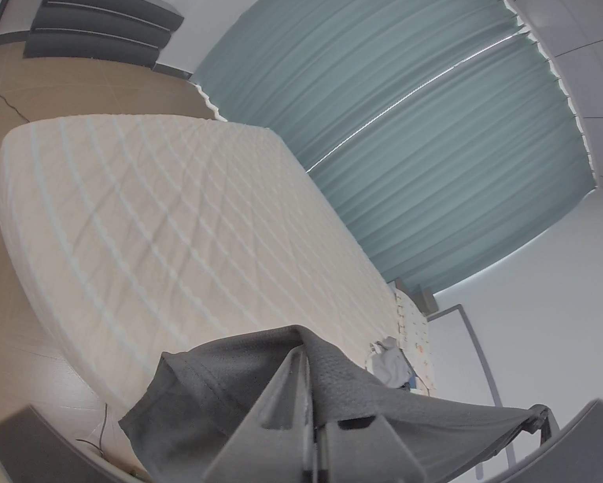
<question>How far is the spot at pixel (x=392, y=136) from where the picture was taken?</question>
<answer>I'd estimate 1.413 metres.</answer>
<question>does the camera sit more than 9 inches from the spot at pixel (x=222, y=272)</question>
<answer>yes</answer>
